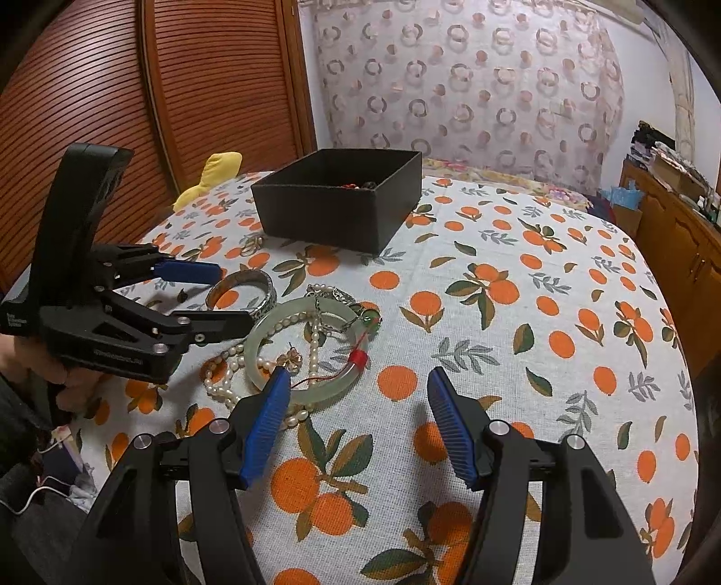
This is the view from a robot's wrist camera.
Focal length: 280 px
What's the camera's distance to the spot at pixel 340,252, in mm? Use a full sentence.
In camera coordinates, the spot at pixel 340,252 has a depth of 234 millimeters.
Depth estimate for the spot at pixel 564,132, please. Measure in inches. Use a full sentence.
The distance from the camera to the spot at pixel 564,132 is 48.4 inches.
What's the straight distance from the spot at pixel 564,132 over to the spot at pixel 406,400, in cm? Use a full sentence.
The vector from the spot at pixel 564,132 to the spot at pixel 406,400 has a length of 215.3 centimeters.
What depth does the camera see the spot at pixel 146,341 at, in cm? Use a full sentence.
In camera coordinates, the spot at pixel 146,341 has a depth of 9.7 centimeters.
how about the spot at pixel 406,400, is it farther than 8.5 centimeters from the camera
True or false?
true
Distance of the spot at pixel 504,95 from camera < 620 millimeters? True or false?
false
